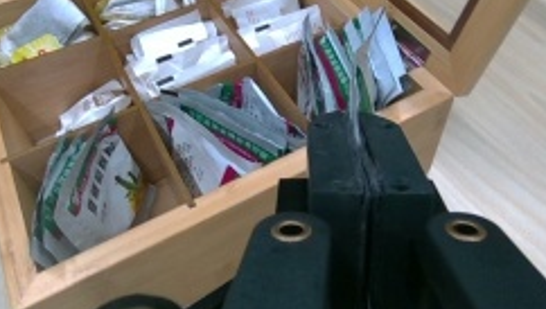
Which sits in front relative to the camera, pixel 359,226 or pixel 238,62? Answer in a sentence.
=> Pixel 359,226 is nearer the lens.
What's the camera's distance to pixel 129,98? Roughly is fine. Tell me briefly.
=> Roughly 11 inches from the viewpoint.
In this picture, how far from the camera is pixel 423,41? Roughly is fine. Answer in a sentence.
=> It's about 11 inches away.
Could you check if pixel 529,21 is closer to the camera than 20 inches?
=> yes
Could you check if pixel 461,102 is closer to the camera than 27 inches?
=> yes
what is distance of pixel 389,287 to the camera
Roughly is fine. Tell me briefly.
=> Close to 3 inches.
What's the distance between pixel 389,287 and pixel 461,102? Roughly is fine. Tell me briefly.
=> Just about 12 inches.
